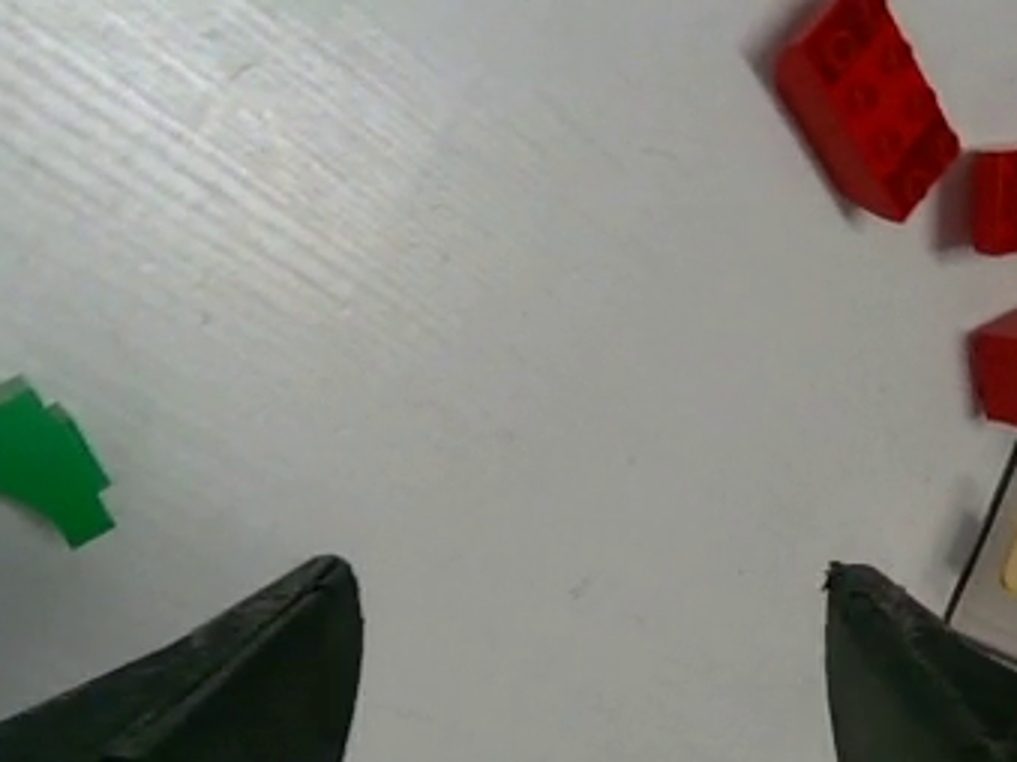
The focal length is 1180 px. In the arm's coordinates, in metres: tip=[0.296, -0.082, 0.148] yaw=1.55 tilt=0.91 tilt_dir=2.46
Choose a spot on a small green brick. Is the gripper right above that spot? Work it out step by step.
Small green brick: at (28, 457)
Where the gripper would land: (222, 427)
Error right in the picture ≈ -0.041 m
Error up in the picture ≈ 0.001 m
Picture right, in the arm's axes = (cos(yaw), sin(yaw)) = (cos(1.55), sin(1.55)) = (0.021, 1.000)
Picture up, in the arm's axes = (-sin(yaw), cos(yaw)) = (-1.000, 0.021)
Move = error right * picture right + error up * picture up = -0.041 * (0.021, 1.000) + 0.001 * (-1.000, 0.021) = (-0.002, -0.041) m
New position = tip + move = (0.296, -0.082) + (-0.002, -0.041) = (0.294, -0.123) m
Distance to move = sqrt((-0.002)^2 + (-0.041)^2) = 0.041 m
Lined up (within 0.02 m)? 0.041 >= 0.02, so no
